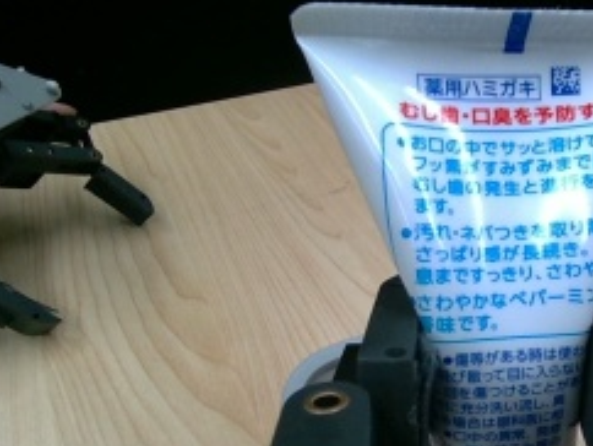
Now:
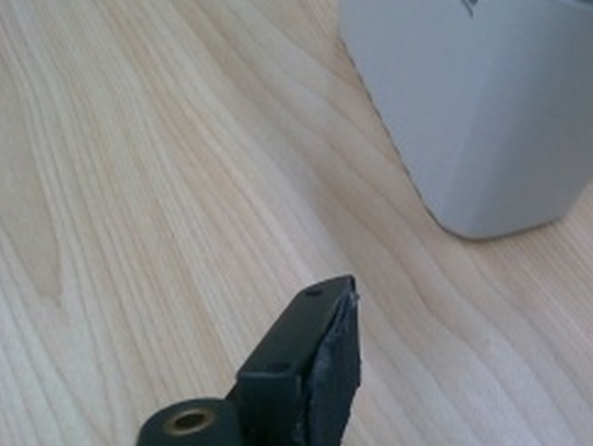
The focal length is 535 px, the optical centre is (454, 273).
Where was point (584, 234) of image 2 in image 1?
out of view
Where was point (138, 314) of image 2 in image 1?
out of view
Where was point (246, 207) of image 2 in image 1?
out of view
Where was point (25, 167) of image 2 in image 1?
out of view
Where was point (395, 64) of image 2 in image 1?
out of view
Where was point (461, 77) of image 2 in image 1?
out of view
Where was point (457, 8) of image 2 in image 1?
out of view
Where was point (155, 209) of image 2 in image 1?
out of view
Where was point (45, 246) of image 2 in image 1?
out of view
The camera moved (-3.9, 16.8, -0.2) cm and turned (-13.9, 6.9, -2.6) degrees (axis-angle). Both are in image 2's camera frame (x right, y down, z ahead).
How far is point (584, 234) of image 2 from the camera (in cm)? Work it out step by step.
Same point in image 1: out of view, so can't triangulate
Depth: about 23.4 cm
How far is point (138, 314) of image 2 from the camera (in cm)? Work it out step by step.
Same point in image 1: out of view, so can't triangulate
Depth: about 17.2 cm
